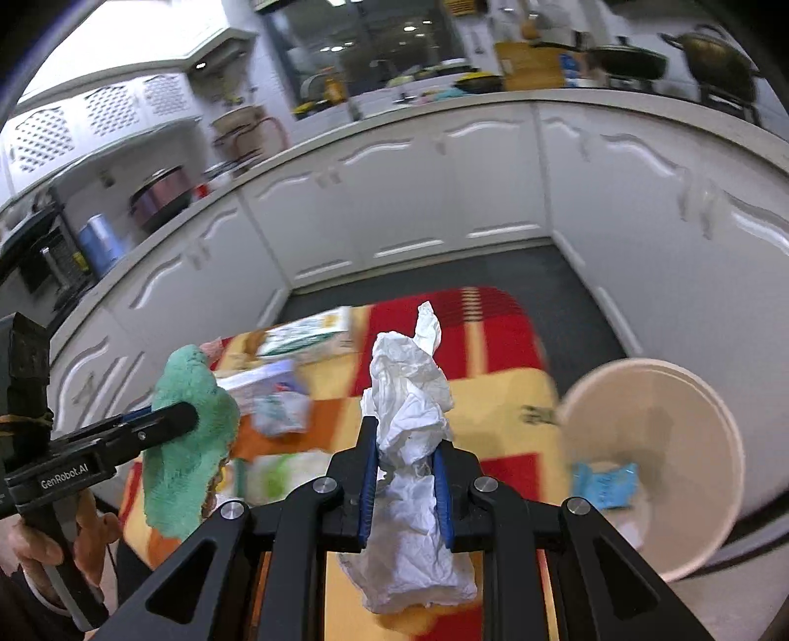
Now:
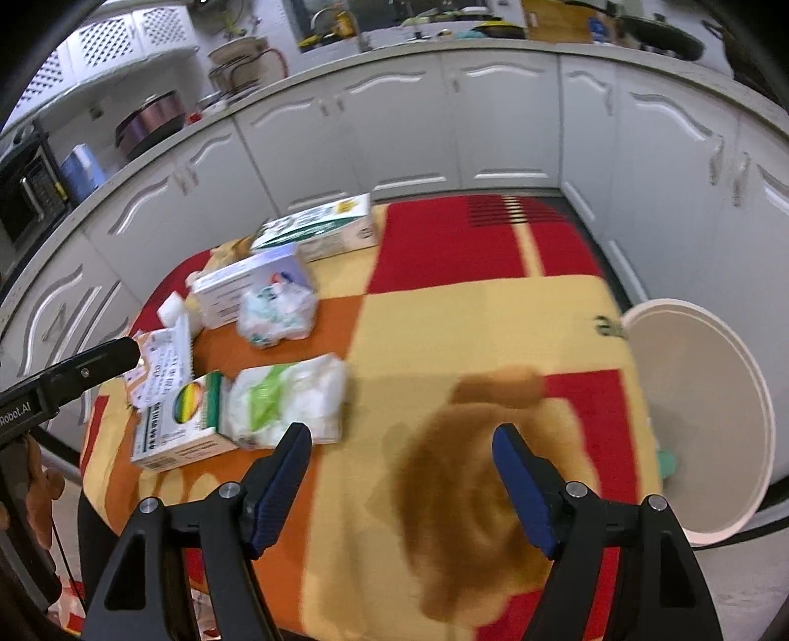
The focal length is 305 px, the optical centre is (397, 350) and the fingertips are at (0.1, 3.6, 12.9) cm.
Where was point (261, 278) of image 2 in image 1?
[267, 386]
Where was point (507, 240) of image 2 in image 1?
[460, 341]
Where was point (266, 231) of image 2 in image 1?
[268, 339]
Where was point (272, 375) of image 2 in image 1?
[278, 463]
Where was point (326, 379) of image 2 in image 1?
[315, 468]
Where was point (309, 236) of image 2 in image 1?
[303, 347]
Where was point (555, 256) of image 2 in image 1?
[499, 351]
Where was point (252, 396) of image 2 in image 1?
[265, 477]
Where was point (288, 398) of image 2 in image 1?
[290, 480]
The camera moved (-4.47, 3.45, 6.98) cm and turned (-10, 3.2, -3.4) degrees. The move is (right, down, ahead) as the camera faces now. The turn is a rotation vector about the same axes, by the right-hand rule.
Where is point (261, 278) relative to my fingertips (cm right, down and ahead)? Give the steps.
Match in image 1: (267, 386)
Lens distortion: too large to triangulate
Depth ≈ 22.3 cm
Right of the camera ≈ -10.9 cm
Down from the camera ≈ -5.7 cm
From the fingertips = (right, down, depth) − fingertips = (-10.9, -5.7, 22.3) − (0.1, 3.6, 12.9) = (-11.0, -9.3, 9.4) cm
Between the fingers? no
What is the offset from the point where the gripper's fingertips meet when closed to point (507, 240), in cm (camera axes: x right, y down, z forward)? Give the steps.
Match in image 1: (460, 341)
Lens distortion: too large to triangulate
Depth ≈ 23.8 cm
Right of the camera ≈ 9.5 cm
Down from the camera ≈ -9.4 cm
From the fingertips = (right, down, depth) − fingertips = (9.5, -9.4, 23.8) − (0.1, 3.6, 12.9) = (9.4, -13.0, 10.9) cm
Between the fingers? no
